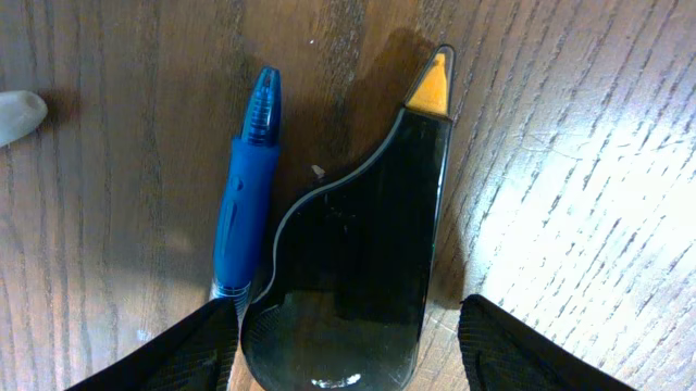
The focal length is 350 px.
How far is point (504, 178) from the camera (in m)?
0.087
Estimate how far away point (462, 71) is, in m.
0.079
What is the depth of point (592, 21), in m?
0.073
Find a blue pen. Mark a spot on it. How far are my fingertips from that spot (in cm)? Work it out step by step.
Where the fingertips would meet: pixel (344, 323), depth ~ 9.5 cm
Blue pen: pixel (255, 147), depth ~ 8.3 cm
Ahead = object depth - fingertip depth = 8.3 - 9.5 = -1.2 cm
Right of the fingertips ~ -2.1 cm
Down from the fingertips ~ -4.6 cm
Total distance = sqrt(ahead**2 + right**2 + down**2) = sqrt((-1.2)**2 + (-2.1)**2 + (-4.6)**2) = 5.2 cm
